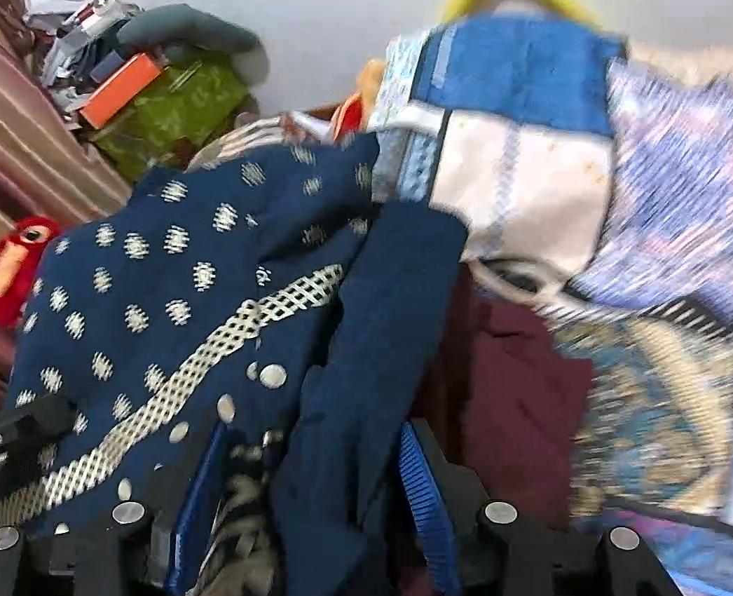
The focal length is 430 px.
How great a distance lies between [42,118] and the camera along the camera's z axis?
1.18 meters

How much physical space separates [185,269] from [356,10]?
1.36 meters

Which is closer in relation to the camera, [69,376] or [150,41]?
[69,376]

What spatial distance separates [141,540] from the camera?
6.5cm

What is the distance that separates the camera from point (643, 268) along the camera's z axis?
0.863 feet

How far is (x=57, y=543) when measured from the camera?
0.06m

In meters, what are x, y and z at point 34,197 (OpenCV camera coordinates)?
(-1.161, -0.385, 1.182)

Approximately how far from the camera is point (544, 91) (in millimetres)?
355

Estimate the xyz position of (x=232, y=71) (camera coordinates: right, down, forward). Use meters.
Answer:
(-0.480, -0.868, 1.429)

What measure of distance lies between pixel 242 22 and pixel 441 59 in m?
1.28

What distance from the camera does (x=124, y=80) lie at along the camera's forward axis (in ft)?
3.58

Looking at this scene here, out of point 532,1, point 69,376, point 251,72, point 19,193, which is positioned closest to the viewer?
point 69,376

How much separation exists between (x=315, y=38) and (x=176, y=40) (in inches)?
18.99

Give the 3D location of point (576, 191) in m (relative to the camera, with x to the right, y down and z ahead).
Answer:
(0.167, -0.084, 0.307)

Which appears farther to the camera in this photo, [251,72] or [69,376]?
[251,72]

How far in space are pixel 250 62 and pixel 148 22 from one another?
49.2cm

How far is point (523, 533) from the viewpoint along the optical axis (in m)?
0.07

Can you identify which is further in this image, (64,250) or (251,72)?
(251,72)

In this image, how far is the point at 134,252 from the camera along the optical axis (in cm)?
20.1

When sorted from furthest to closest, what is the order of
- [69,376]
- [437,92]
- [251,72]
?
1. [251,72]
2. [437,92]
3. [69,376]

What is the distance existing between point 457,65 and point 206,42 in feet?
4.07

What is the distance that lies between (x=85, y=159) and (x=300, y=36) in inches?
36.72

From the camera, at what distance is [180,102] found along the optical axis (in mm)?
1257
